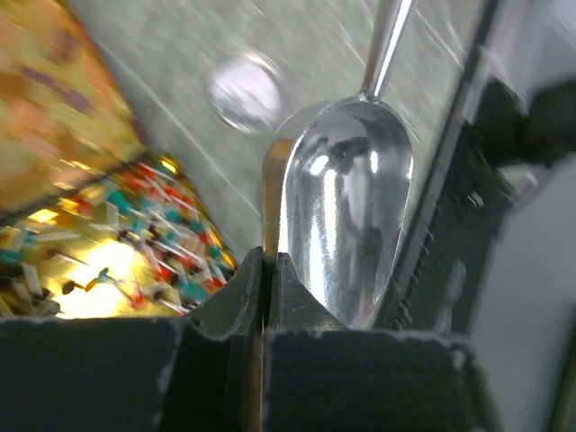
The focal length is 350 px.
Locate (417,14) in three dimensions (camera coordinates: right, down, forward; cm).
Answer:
(17.6, -27.5, 47.1)

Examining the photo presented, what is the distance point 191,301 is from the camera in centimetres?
34.0

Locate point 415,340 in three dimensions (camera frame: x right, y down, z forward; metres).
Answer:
(0.012, 0.012, 0.033)

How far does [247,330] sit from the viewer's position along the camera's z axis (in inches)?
2.78

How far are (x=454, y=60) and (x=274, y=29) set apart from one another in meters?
0.27

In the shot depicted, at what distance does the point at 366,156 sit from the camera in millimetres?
140

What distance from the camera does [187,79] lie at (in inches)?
14.13

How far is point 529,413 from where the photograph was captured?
516mm

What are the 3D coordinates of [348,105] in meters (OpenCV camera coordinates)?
(0.021, -0.037, 0.117)

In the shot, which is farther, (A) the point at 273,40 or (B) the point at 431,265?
(B) the point at 431,265

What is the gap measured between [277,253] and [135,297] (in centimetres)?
24.7

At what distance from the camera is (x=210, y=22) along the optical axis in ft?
1.21

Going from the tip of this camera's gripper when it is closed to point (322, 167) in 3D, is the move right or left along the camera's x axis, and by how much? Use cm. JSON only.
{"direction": "right", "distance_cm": 2.0}

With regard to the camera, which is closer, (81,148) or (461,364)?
(461,364)

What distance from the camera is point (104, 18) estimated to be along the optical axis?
0.33m

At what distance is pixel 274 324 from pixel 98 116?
12.41 inches

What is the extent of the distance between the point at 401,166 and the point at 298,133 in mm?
47

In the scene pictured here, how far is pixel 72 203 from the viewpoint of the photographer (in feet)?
1.01

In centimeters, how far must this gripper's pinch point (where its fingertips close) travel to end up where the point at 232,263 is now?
21.3

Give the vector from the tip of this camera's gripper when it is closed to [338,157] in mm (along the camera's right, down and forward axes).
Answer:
(27, -42, -8)

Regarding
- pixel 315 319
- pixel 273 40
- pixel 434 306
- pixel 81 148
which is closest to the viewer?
pixel 315 319

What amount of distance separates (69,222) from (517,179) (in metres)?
0.58

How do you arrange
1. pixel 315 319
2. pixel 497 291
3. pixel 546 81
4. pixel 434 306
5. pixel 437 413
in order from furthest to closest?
pixel 546 81 > pixel 497 291 > pixel 434 306 > pixel 315 319 > pixel 437 413

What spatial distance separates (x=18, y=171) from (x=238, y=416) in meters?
0.32

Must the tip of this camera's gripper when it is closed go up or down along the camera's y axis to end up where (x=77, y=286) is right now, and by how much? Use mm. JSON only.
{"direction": "down", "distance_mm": 43}

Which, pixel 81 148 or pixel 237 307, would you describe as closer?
pixel 237 307

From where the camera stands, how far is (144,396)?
30 millimetres
